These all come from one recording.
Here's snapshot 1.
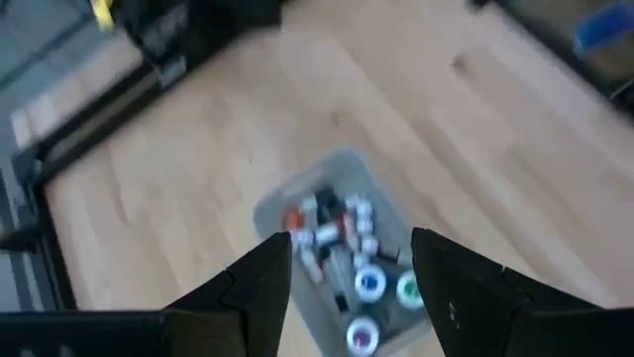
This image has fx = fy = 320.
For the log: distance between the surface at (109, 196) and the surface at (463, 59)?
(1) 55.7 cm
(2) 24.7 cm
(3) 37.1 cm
1
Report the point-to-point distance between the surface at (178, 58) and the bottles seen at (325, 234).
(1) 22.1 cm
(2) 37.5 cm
2
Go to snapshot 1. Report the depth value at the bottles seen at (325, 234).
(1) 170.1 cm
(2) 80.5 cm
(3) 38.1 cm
3
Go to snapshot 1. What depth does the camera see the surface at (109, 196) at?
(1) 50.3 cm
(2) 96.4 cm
1
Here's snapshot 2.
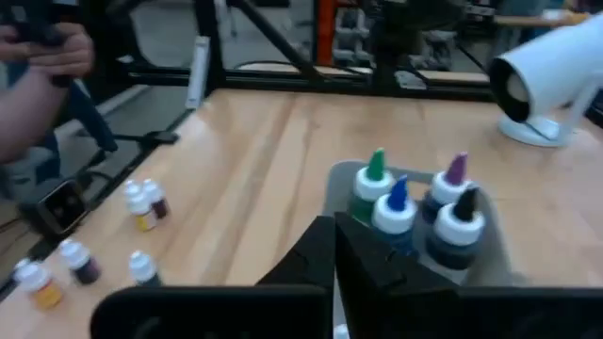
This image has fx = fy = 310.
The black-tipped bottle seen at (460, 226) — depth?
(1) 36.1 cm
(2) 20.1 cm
2
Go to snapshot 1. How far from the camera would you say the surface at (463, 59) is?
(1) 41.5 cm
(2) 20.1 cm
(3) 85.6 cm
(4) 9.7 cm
1
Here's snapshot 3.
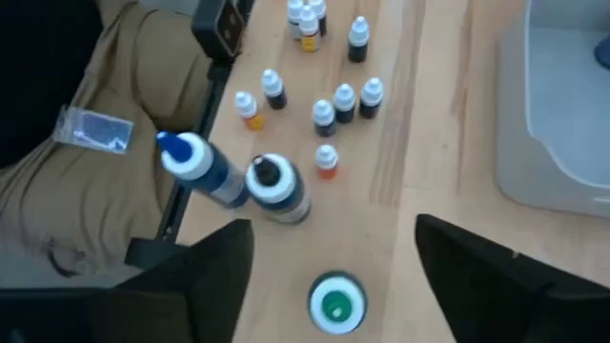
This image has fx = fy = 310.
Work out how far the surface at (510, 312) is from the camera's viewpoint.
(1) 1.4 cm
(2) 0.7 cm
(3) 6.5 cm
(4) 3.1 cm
3
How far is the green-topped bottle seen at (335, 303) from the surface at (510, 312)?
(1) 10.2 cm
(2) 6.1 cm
1
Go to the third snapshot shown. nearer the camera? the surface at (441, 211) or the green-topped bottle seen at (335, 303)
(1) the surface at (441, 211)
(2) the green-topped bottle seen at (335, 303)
2
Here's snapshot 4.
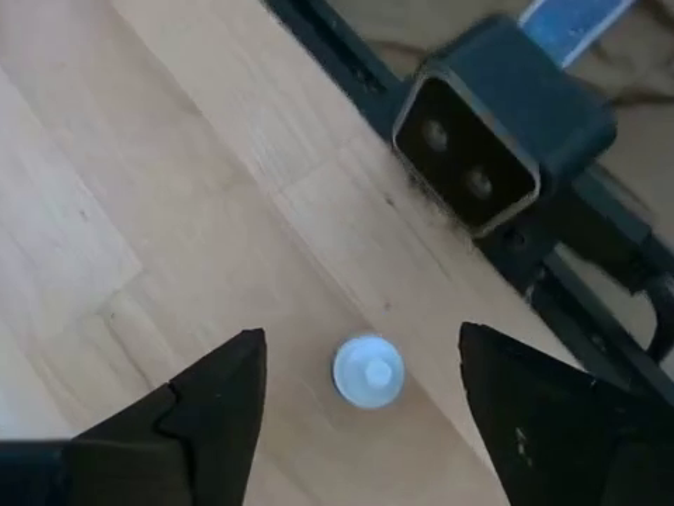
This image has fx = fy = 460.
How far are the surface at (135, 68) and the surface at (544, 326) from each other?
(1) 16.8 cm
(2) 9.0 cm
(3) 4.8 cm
1
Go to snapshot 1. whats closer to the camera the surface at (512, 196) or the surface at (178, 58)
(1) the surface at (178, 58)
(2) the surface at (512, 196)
2
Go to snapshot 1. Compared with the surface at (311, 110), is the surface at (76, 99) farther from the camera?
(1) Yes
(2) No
1
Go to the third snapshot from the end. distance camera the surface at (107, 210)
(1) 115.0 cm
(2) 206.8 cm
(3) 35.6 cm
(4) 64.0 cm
3
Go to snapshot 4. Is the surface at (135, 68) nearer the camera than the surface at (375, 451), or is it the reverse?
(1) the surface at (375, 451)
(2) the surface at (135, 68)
1
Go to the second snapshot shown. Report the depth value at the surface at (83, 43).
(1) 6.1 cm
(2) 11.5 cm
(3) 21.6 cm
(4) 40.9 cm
4
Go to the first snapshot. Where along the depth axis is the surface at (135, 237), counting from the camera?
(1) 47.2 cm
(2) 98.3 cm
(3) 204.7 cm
1
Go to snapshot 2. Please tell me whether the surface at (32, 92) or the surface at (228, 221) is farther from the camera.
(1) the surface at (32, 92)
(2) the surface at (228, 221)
1
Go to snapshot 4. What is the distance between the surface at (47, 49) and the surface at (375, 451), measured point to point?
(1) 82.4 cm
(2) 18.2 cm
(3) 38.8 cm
2
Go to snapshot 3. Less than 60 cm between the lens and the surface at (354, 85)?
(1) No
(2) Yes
2
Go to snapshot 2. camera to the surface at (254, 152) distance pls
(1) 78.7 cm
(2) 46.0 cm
2
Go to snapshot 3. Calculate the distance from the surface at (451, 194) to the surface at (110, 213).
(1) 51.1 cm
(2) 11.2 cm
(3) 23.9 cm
1
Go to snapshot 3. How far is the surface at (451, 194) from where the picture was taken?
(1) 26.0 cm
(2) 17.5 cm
1
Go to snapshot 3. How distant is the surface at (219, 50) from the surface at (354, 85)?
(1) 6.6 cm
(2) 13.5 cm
2
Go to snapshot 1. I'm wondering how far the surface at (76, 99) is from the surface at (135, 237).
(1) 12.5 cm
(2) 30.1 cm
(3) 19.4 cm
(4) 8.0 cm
2
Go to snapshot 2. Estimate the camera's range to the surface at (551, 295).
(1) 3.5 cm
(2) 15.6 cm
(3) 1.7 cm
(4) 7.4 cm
1
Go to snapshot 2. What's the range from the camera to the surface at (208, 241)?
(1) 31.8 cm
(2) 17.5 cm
1
